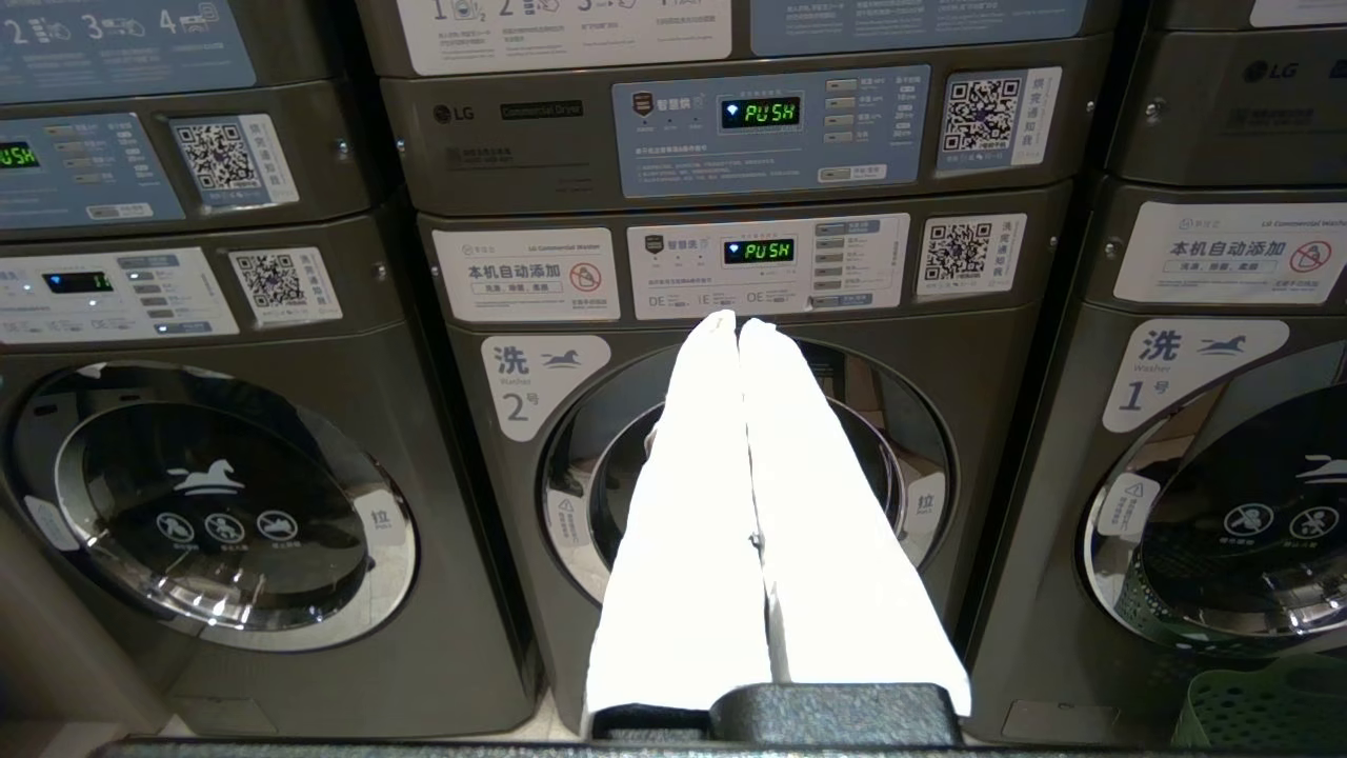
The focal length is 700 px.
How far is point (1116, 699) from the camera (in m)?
1.088
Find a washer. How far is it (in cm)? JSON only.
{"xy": [236, 491], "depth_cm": 94.2}
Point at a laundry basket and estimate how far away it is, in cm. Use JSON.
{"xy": [1274, 709], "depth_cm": 98.0}
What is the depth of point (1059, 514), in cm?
90.1
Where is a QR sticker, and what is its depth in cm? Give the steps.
Location: (282, 275)
Opposite edges: (243, 289), (330, 282)
Size in the image = sqrt((330 - 243)**2 + (289 - 282)**2) = 87 px
True size ~ 9.6 cm
Depth = focal length * true size / size in the image = 700 * 9.6 / 87 = 77.2 cm
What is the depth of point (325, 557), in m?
1.010
